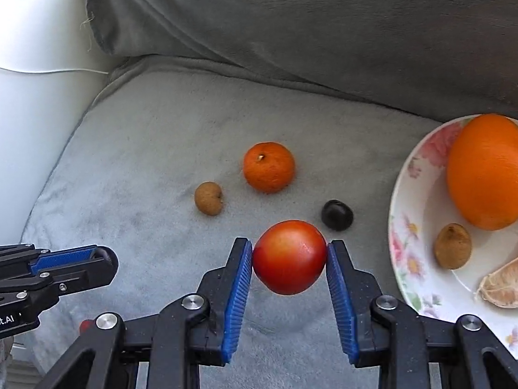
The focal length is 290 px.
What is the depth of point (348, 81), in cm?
24.3
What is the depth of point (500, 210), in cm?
14.0
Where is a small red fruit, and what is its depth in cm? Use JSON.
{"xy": [290, 251], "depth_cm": 11.2}
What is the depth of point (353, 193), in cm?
21.9
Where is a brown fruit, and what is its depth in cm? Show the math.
Pixel: (207, 197)
Edge pixels: (208, 182), (208, 214)
Size in pixels = 214 - 182 = 32 px
Physical size ≈ 2.7 cm
Distance from the camera = focal length × physical size / size in pixels = 290 × 2.7 / 32 = 24.5 cm
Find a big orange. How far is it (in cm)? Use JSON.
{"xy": [490, 173], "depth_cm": 14.1}
